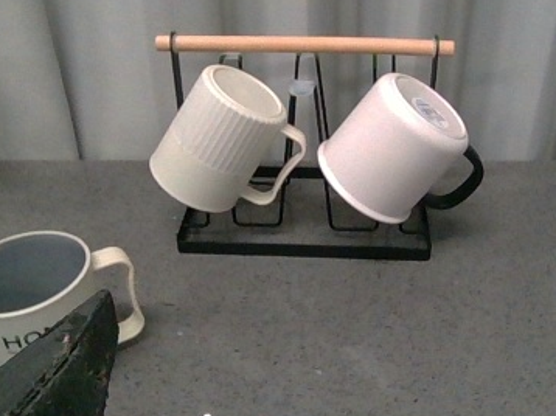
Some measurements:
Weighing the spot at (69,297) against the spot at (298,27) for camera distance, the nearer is the spot at (69,297).
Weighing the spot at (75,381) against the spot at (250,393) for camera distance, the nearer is the spot at (75,381).
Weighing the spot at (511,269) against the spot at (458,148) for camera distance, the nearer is the spot at (458,148).
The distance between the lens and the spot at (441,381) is 0.436m.
